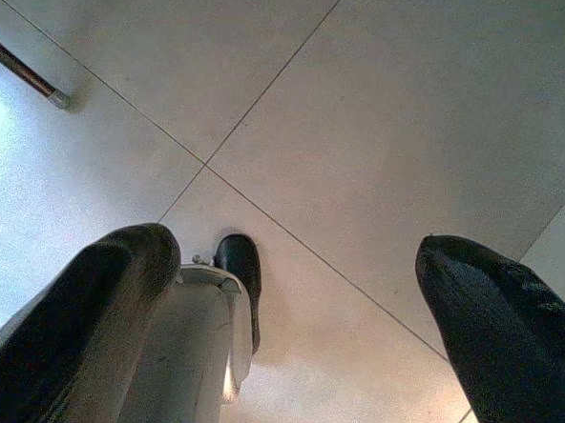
[request] How much distance separates the camera from the tiled floor near (371, 124)?
(a) 24.6 inches
(b) 41.4 inches
[reply] (a) 24.6 inches
[request] Please determine how far apart the spot at (388, 191) and the tiled floor near (371, 124) are.
(a) 4.4 inches
(b) 2.6 inches
[reply] (a) 4.4 inches
[request] Guess how far the spot at (115, 74) is from the lens.
(a) 11.2 inches
(b) 36.5 inches
(c) 24.6 inches
(d) 16.6 inches
[reply] (c) 24.6 inches
[request] Work out how far the spot at (202, 221) is from the camera's viewpoint.
(a) 59.3 inches
(b) 38.3 inches
(c) 16.0 inches
(d) 24.8 inches
[reply] (d) 24.8 inches
[request] How far apart are the spot at (202, 221) and the spot at (433, 221) in real space, point to point?
(a) 72.2 inches
(b) 14.7 inches
(c) 25.0 inches
(d) 42.5 inches
[reply] (b) 14.7 inches
[request] Between the spot at (419, 412) and the spot at (115, 74), what's the distance?
(a) 53.5 inches
(b) 29.3 inches
(c) 97.6 inches
[reply] (b) 29.3 inches
[request] How far from the camera would you say the spot at (433, 221) is?
(a) 80.7 inches
(b) 24.7 inches
(c) 44.6 inches
[reply] (b) 24.7 inches
[request] At what distance from the camera does the spot at (388, 191) appear?
(a) 97.6 inches
(b) 39.0 inches
(c) 24.7 inches
(d) 61.7 inches
[reply] (c) 24.7 inches
